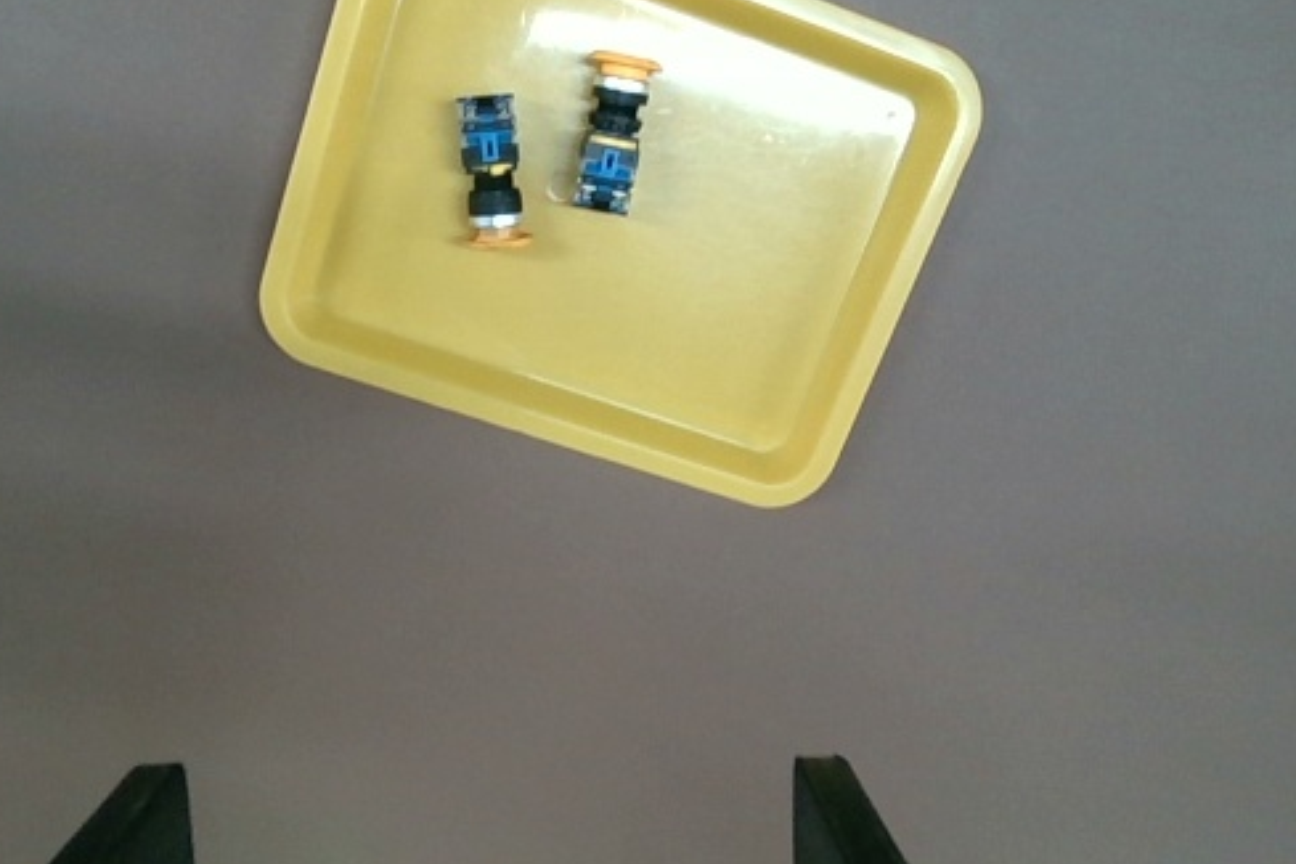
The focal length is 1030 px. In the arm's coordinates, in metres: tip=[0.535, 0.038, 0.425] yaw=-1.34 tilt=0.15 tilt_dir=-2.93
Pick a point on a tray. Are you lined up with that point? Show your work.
Tray: pixel (714, 345)
Going straight down, the gripper lands at: (535, 304)
Error right in the image ≈ 0.103 m
Error up in the image ≈ -0.025 m
Image right, in the arm's axes = (cos(yaw), sin(yaw)) = (cos(-1.34), sin(-1.34)) = (0.229, -0.973)
Image up, in the arm's axes = (-sin(yaw), cos(yaw)) = (0.973, 0.229)
Move = error right · image right + error up · image up = 0.103 · (0.229, -0.973) + (-0.025) · (0.973, 0.229) = (-0.001, -0.106) m
New position = tip + move = (0.535, 0.038) + (-0.001, -0.106) = (0.534, -0.068) m
Length of the move = √((-0.001)² + (-0.106)²) = 0.106 m
Lined up (within 0.02 m)? 0.106 ≥ 0.02, so no
